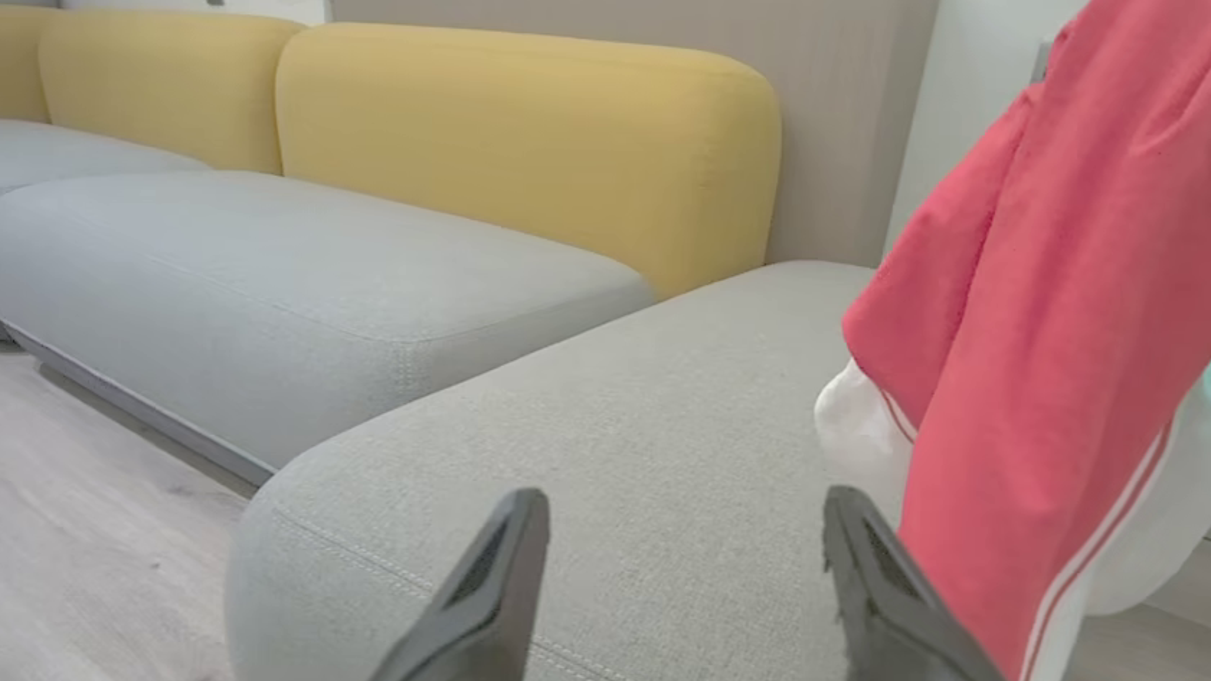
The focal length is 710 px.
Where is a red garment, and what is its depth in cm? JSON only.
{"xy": [1095, 249], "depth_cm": 21.1}
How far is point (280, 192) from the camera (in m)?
1.293
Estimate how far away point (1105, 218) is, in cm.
20.9
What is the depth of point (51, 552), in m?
0.886
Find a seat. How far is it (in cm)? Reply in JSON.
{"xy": [0, 156], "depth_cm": 139.8}
